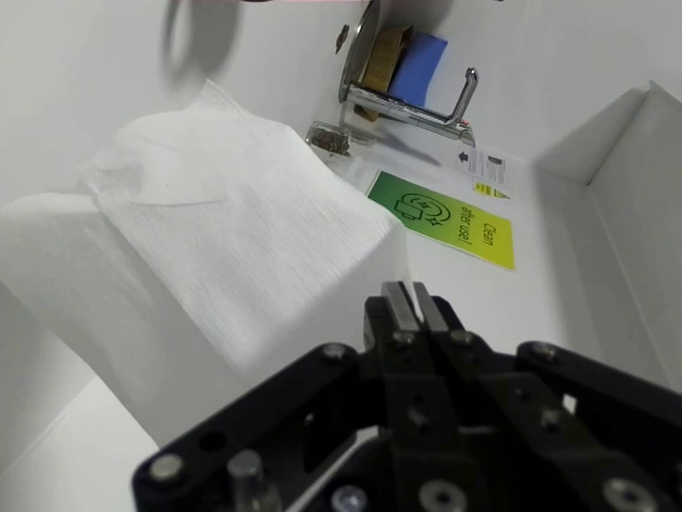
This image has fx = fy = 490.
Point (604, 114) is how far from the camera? 1.26 meters
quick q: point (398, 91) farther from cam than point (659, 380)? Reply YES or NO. YES
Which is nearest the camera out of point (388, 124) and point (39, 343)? point (39, 343)
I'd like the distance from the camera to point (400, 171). 1.07 meters
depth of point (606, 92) 1.23 meters
